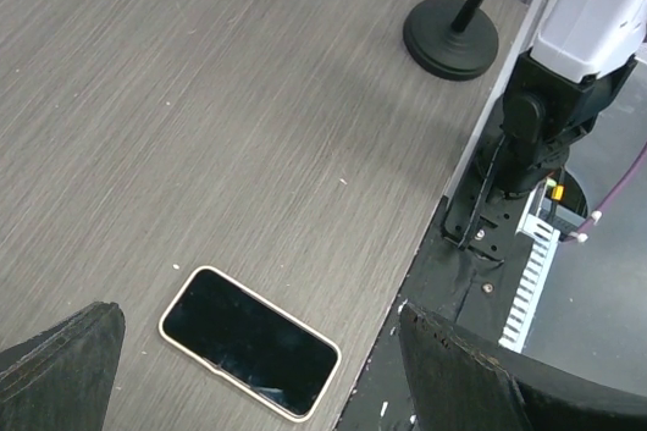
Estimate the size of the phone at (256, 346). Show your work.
Actual span ≈ 14.9 cm
Edge pixels: (177, 296), (325, 390)
Apparent span = √((325 − 177)² + (390 − 296)²) = 175 px
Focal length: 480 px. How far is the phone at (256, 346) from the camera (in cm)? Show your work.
Distance from the camera = focal length × actual span / apparent span = 480 × 14.9 / 175 = 40.9 cm
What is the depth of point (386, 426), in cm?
41.1
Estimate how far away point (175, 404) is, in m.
0.40
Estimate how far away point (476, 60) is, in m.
0.54
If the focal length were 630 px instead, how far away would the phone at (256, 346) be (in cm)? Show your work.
Distance from the camera = focal length × actual span / apparent span = 630 × 14.9 / 175 = 53.6 cm
